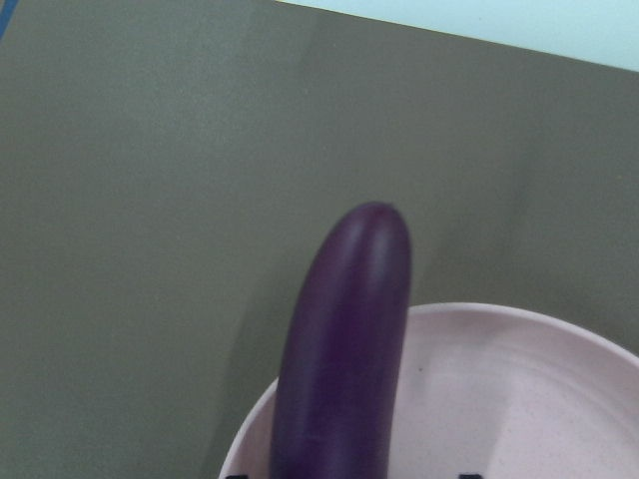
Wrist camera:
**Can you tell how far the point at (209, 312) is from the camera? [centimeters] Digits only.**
23

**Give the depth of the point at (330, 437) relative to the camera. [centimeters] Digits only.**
15

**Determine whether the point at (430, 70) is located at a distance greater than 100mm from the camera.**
yes

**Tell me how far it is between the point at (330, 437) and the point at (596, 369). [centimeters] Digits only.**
10

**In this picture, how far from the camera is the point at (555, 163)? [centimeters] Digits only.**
21

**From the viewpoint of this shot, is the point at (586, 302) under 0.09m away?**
no

